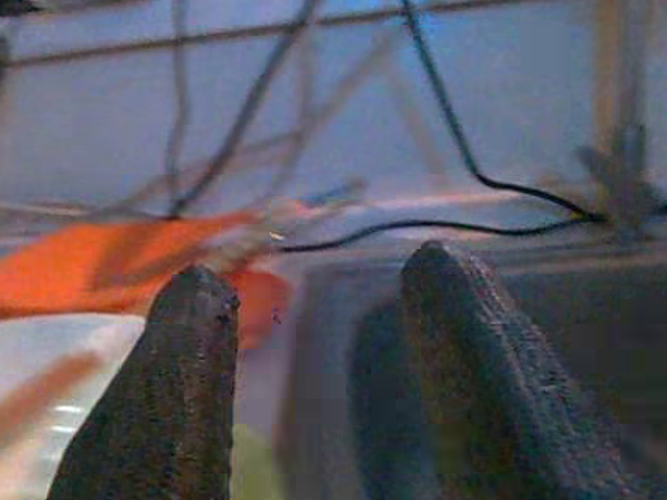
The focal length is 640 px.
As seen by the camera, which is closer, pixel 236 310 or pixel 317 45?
pixel 236 310

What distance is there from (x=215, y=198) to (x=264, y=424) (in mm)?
298

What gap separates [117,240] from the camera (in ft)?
1.523

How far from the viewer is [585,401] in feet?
0.221

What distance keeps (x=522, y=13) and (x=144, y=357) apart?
1.705ft

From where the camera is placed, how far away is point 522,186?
0.520m

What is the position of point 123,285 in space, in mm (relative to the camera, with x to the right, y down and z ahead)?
(-146, 25, 425)

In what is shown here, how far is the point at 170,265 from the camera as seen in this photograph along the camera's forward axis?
41.3 cm

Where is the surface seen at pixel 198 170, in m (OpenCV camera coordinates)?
(-0.119, -0.069, 0.542)

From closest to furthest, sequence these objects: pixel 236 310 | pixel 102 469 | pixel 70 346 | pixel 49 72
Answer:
pixel 102 469, pixel 236 310, pixel 70 346, pixel 49 72

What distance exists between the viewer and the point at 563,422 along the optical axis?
64 mm

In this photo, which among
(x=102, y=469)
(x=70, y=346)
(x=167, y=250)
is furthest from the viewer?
(x=167, y=250)

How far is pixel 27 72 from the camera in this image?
537 mm

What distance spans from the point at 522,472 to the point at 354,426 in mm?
251

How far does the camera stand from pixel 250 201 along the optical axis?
0.564 metres

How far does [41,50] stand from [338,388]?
40.0cm

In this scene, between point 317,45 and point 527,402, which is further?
point 317,45

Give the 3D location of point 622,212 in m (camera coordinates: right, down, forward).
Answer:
(0.220, -0.028, 0.502)

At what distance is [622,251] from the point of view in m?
0.504

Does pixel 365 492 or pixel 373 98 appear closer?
pixel 365 492

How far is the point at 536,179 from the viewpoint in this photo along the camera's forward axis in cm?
55.2

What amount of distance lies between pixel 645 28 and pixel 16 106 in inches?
20.47

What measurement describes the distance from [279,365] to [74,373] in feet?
0.524
